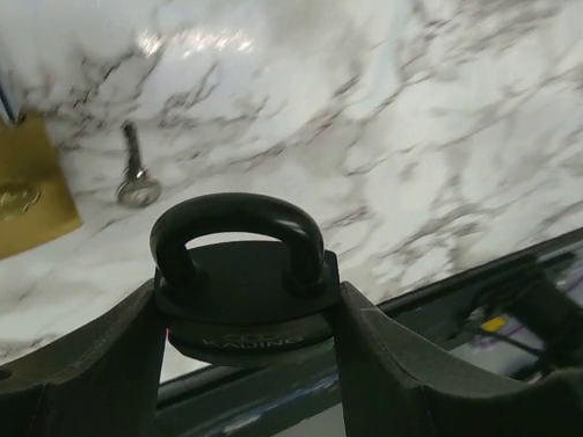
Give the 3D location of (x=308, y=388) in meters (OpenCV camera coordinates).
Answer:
(0.017, 0.164, 0.434)

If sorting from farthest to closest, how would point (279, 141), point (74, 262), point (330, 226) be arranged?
point (330, 226)
point (279, 141)
point (74, 262)

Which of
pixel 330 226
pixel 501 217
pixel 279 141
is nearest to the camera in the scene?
pixel 279 141

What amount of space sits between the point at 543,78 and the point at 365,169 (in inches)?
6.04

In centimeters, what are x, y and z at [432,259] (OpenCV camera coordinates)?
(12.5, 3.6, 40.8)

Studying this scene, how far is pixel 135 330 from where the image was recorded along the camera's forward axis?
105 mm

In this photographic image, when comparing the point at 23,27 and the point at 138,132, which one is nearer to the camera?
the point at 23,27

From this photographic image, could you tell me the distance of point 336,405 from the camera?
499 millimetres

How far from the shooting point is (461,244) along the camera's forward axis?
16.61 inches

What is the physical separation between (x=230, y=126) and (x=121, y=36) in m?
0.063

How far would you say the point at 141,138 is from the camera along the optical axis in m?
0.190

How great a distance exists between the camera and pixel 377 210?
0.315 m

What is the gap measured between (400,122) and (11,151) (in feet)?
0.672

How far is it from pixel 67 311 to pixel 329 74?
176 mm

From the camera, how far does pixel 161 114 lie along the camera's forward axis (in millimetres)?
188

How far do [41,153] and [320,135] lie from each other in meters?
0.138

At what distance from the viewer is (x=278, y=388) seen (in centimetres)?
40.3

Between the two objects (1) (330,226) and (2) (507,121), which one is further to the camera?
(2) (507,121)

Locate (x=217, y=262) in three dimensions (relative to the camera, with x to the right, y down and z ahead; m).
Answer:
(-0.021, 0.013, 0.130)

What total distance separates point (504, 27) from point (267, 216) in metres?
0.243

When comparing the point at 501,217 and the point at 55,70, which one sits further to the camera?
the point at 501,217

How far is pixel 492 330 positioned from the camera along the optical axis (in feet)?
1.974

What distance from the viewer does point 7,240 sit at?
0.166 m
